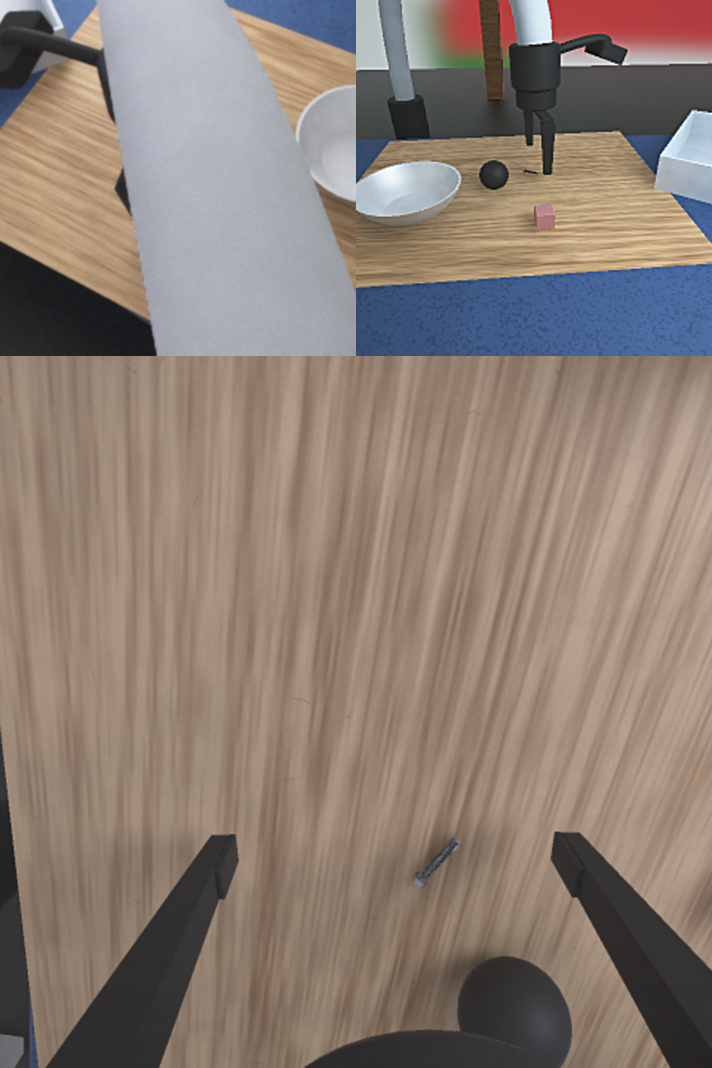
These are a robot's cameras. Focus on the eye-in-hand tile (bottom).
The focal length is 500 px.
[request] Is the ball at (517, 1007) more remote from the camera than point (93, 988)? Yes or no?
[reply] No
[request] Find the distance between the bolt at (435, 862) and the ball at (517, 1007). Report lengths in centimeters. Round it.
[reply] Around 6 cm
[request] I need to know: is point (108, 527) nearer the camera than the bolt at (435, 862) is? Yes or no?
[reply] Yes
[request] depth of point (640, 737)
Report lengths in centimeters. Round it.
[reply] Around 18 cm
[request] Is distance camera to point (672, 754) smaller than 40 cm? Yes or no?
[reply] Yes
